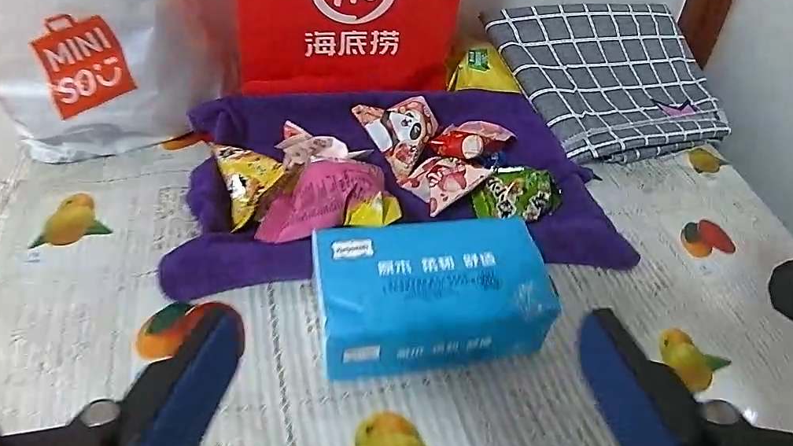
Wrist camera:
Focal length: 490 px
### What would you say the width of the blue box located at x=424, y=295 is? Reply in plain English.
In reality, the blue box located at x=424, y=295 is 0.098 metres wide.

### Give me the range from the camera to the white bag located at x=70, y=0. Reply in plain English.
The photo places the white bag located at x=70, y=0 at a depth of 0.315 metres.

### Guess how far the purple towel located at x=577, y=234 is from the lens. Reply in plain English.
The camera is separated from the purple towel located at x=577, y=234 by 0.388 metres.

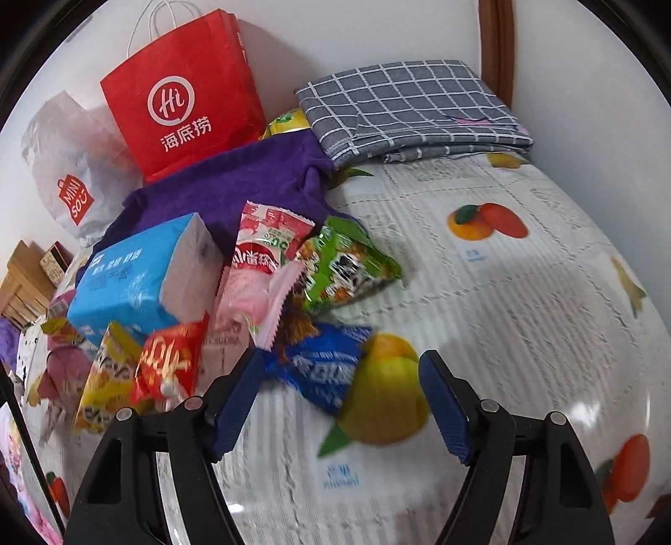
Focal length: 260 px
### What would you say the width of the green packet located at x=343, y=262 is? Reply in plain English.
In reality, the green packet located at x=343, y=262 is 0.056 metres wide.

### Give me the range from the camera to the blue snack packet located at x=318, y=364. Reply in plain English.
The photo places the blue snack packet located at x=318, y=364 at a depth of 0.127 metres.

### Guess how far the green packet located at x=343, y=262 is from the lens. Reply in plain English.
The camera is separated from the green packet located at x=343, y=262 by 0.142 metres.

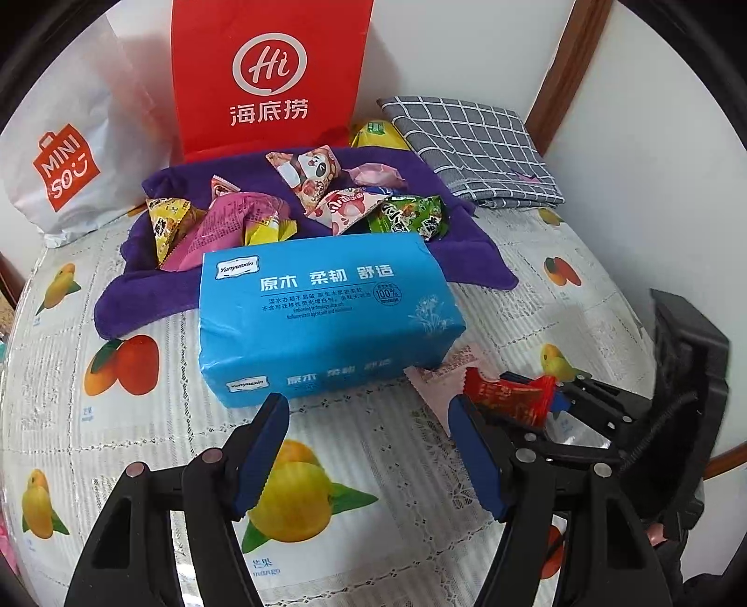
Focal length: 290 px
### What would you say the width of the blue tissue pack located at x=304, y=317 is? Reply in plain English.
In reality, the blue tissue pack located at x=304, y=317 is 0.098 metres wide.

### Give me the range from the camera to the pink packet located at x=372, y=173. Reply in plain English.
The photo places the pink packet located at x=372, y=173 at a depth of 0.300 metres.

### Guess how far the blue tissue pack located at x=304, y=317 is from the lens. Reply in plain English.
The camera is separated from the blue tissue pack located at x=304, y=317 by 0.146 metres.

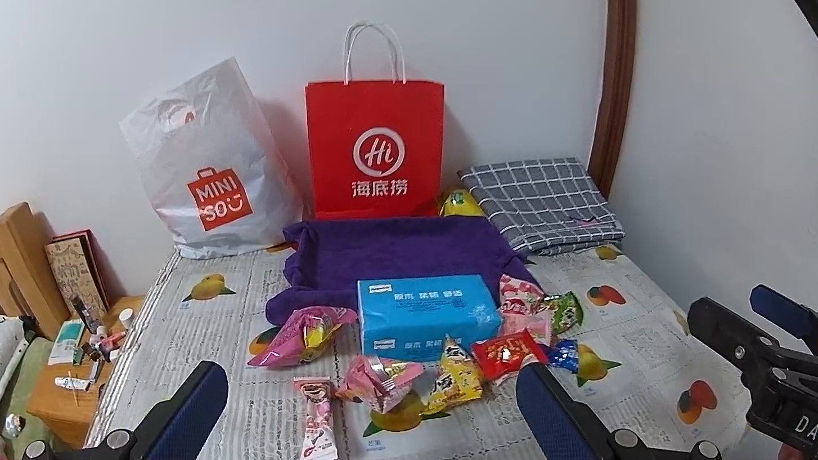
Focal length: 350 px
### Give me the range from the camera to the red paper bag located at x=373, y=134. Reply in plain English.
The photo places the red paper bag located at x=373, y=134 at a depth of 0.533 metres.

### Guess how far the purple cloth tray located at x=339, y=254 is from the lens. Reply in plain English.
The camera is separated from the purple cloth tray located at x=339, y=254 by 0.567 metres.

